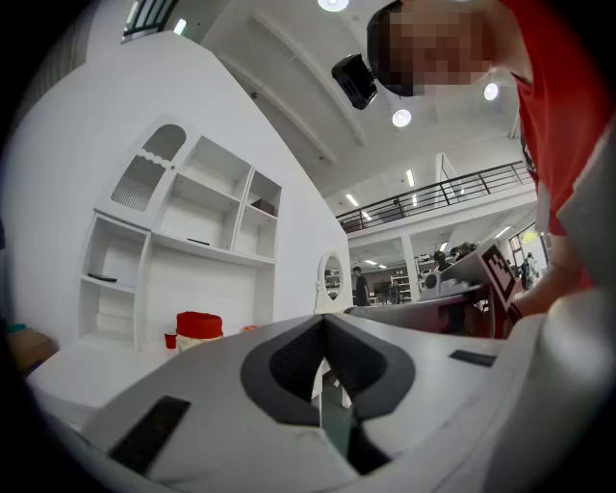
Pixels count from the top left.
the container at pixel (197, 331) depth value = 400 millimeters.
the surface at (196, 197) depth value = 712 millimeters.
the surface at (226, 349) depth value = 60 millimeters.
the surface at (196, 305) depth value = 677 millimeters.
the surface at (420, 338) depth value = 60 millimeters.
